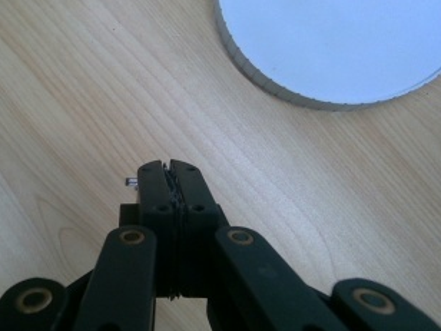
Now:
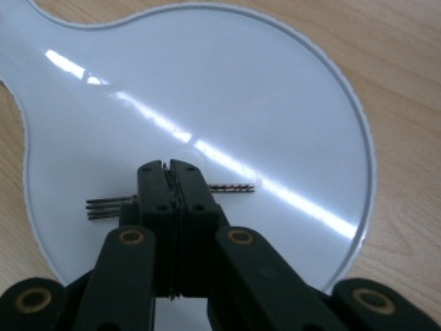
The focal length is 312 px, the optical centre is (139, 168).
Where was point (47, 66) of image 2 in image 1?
out of view
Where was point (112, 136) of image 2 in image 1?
out of view
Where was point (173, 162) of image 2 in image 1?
on the gripper
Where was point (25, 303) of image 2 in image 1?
on the gripper
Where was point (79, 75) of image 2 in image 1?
out of view
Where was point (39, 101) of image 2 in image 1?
out of view
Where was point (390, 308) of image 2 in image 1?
on the gripper
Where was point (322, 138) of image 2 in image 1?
out of view
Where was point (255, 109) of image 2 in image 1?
out of view
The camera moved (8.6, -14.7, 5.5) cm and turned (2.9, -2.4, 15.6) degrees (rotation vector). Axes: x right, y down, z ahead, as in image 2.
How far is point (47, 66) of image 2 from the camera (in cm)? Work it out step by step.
Same point in image 1: out of view, so can't triangulate
Depth ~ 17.0 cm
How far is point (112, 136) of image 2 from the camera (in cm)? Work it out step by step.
Same point in image 1: out of view, so can't triangulate
Depth ~ 16.2 cm
